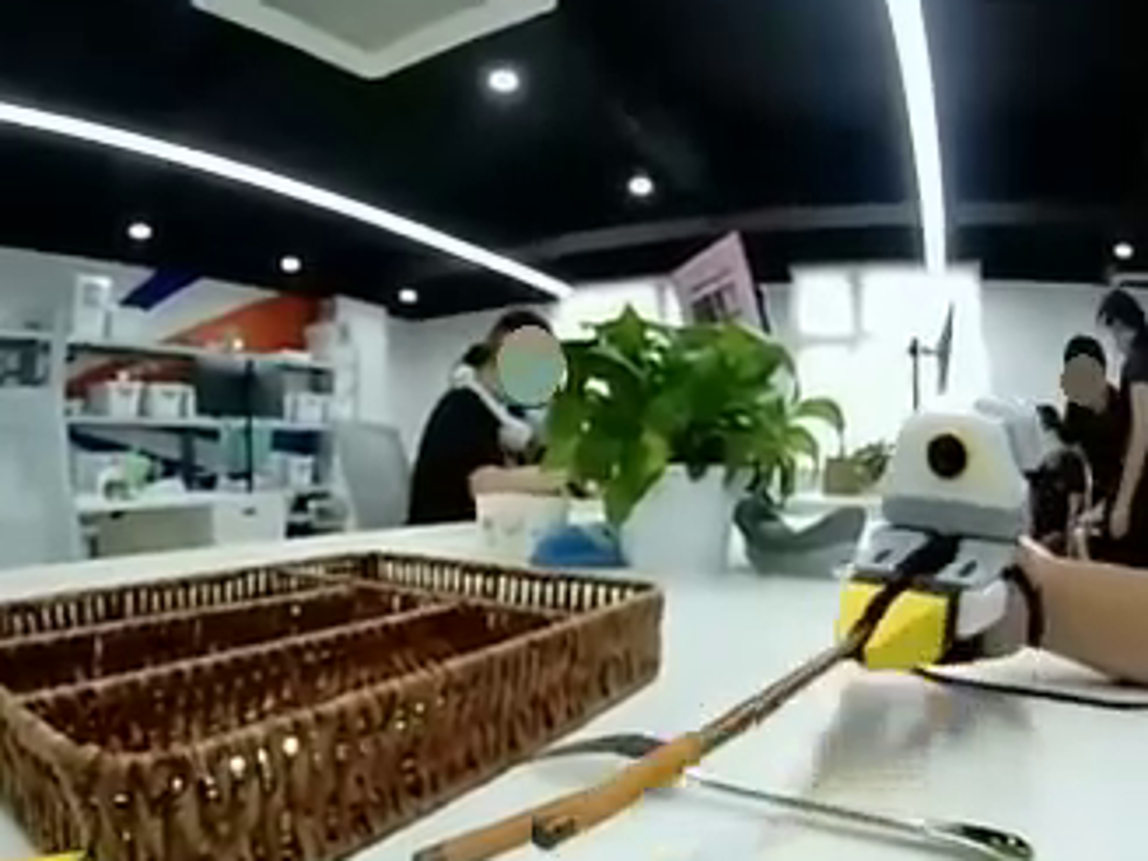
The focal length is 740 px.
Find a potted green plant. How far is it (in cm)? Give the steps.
Position in the image: (673, 418)
Opposite edges: (604, 500), (753, 329)
Apparent size = sqrt((753 - 604)^2 + (500 - 329)^2) = 227 px
Real size ≈ 25.3 cm
Distance from the camera = focal length * real size / apparent size = 740 * 25.3 / 227 = 82.5 cm
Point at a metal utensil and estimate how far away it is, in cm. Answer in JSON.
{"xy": [992, 845], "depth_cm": 18.6}
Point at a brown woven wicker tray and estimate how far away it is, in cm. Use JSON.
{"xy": [232, 687], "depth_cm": 27.4}
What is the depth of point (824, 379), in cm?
466.1
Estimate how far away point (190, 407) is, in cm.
389.1
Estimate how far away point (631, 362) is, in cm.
79.1
